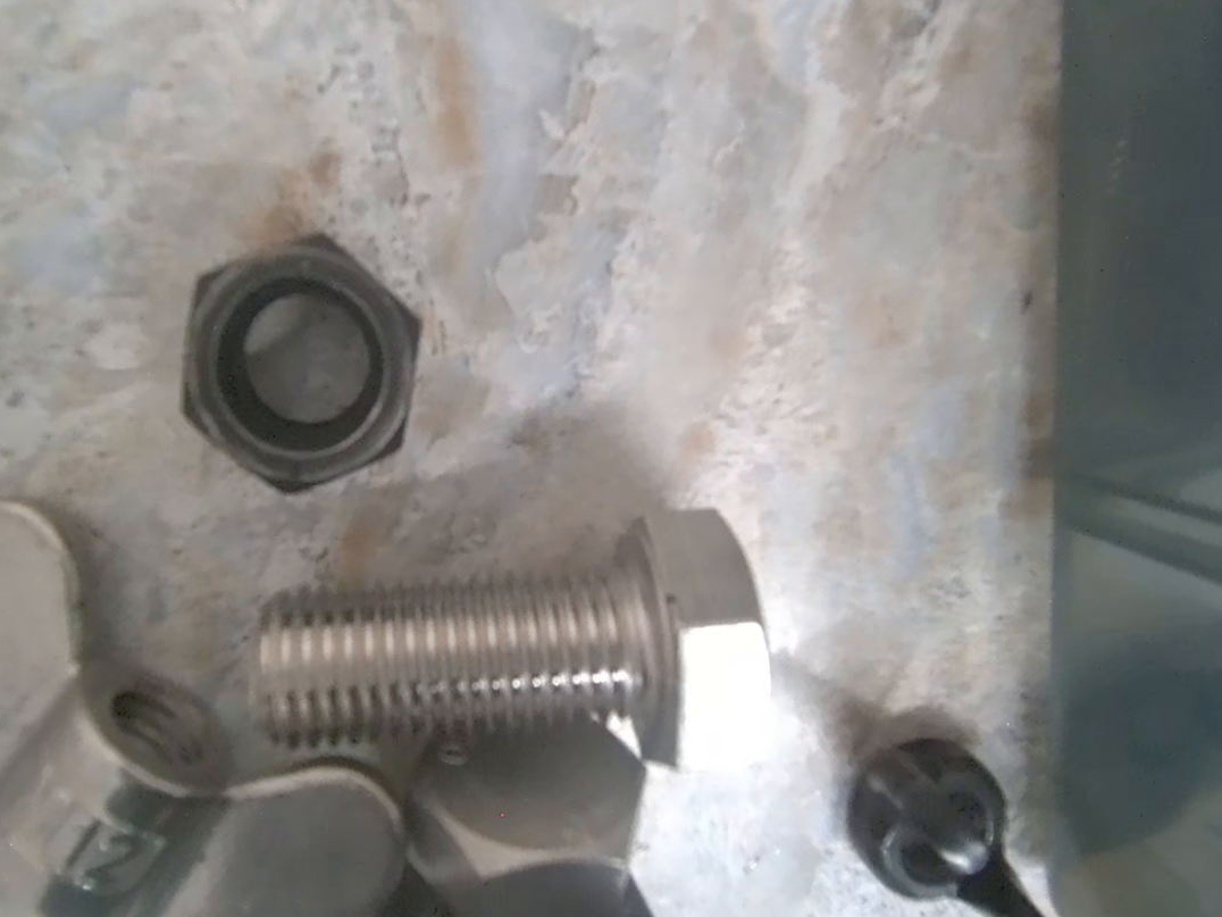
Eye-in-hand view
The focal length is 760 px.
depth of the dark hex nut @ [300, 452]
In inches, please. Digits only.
2.8
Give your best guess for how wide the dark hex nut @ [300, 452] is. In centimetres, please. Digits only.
2.0
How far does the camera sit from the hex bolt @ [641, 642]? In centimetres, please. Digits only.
7.5
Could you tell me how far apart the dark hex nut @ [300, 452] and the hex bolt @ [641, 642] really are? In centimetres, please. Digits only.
3.7
